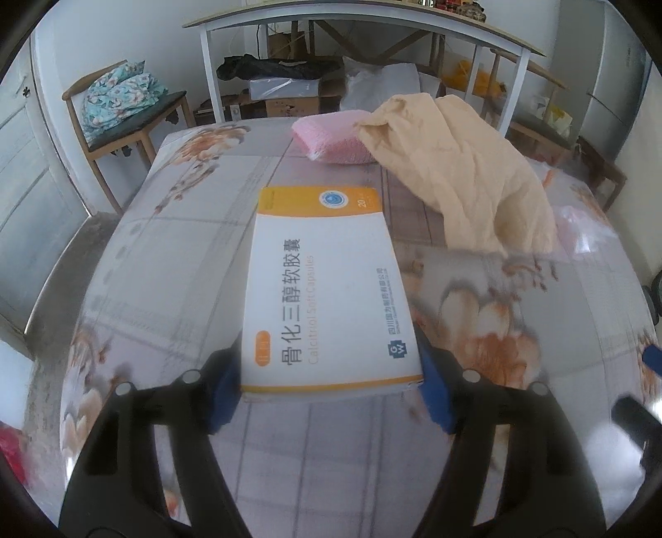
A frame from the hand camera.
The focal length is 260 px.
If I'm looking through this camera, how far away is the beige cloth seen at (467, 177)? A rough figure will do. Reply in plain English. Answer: Depth: 124 millimeters.
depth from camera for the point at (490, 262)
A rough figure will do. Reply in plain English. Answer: It's roughly 160 millimeters from the lens.
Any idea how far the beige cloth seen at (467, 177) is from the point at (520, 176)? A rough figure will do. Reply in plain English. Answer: 43 millimeters or so.
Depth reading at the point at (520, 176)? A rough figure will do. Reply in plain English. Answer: Approximately 122 millimeters.
